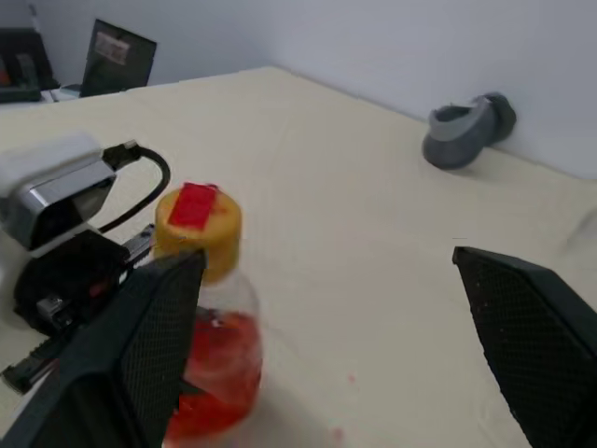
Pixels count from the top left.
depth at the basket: no basket in view
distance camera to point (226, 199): 12.2 cm
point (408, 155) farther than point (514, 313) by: 50.5 cm
